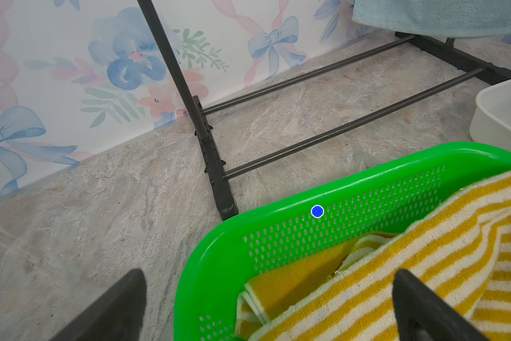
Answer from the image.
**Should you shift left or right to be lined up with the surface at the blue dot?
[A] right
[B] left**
[A]

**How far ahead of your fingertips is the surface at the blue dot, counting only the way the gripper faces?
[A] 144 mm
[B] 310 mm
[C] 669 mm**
[A]

